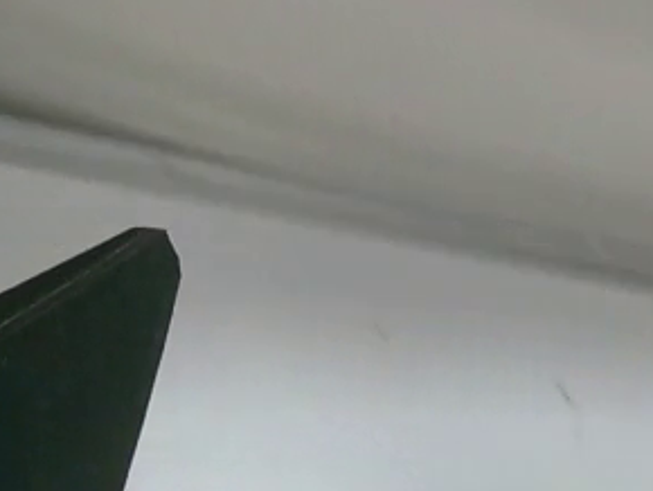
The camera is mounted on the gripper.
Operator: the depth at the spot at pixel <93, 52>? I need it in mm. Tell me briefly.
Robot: Depth: 576 millimeters.
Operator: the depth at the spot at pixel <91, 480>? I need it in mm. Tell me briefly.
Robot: Depth: 128 millimeters.
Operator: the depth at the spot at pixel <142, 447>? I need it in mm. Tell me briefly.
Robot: Depth: 524 millimeters.
